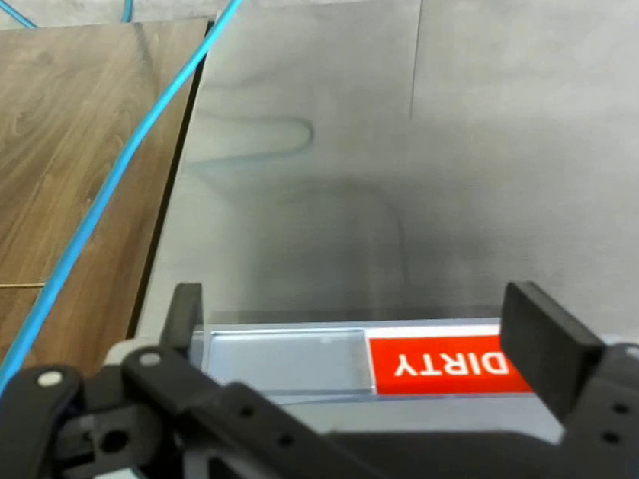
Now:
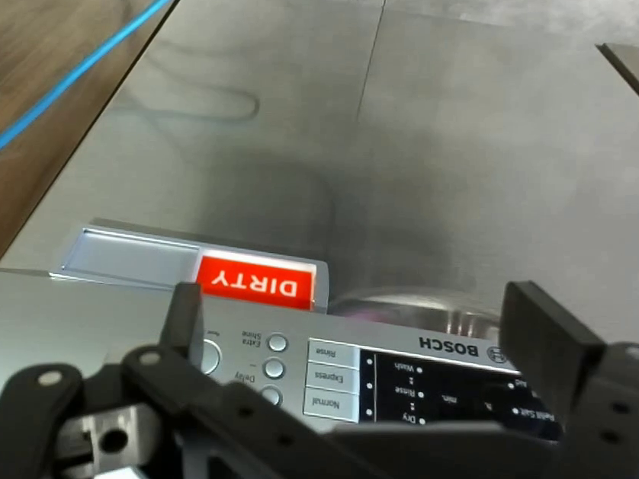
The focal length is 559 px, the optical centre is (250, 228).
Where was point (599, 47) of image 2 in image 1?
out of view
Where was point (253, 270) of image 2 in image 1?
[440, 346]
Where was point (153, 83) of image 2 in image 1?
[218, 130]
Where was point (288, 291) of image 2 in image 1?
[497, 367]
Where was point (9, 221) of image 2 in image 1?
[109, 334]
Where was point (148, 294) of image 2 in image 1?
[324, 408]
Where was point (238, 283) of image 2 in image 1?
[429, 369]
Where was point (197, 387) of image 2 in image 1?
on the gripper
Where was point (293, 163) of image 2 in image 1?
[418, 192]
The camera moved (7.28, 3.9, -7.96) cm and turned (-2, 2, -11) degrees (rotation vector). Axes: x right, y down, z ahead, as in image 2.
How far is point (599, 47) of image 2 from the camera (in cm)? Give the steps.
Match in image 1: out of view, so can't triangulate
Depth by eye ≈ 78.8 cm
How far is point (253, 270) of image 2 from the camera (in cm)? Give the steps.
Match in image 1: (440, 346)
Lens distortion: small
Without the rotation = (440, 346) rotated by (2, -2, 11) degrees = (394, 356)
Parallax in x = 394 − 253 = 141 px
Pixels from centre = 394 − 250 = 144 px
Depth = (focal length × move right − pixels from centre × move ahead) / parallax = (559 × 7.28 − 144 × (-7.96)) / 141 = (4069.52 − (-1146.24)) / 141 = 5215.76 / 141 = 37.0 cm
